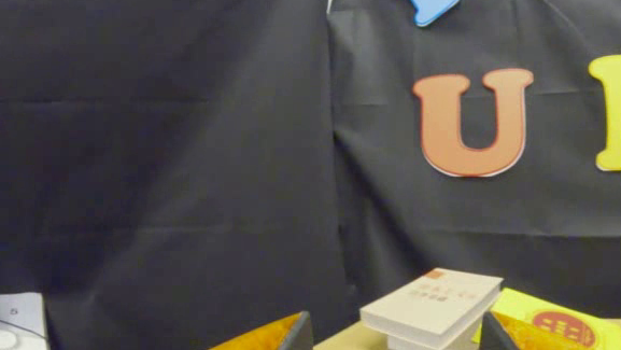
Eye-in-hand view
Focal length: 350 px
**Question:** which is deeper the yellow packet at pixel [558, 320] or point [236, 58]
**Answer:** Point [236, 58].

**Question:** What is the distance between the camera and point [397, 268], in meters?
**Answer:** 1.001 meters.

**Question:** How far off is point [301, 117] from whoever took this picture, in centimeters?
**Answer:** 104.0 centimeters.

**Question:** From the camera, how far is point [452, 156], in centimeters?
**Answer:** 86.0 centimeters.

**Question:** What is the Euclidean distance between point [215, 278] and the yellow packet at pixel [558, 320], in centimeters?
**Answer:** 80.5 centimeters.

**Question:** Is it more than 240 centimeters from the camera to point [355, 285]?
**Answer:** No.

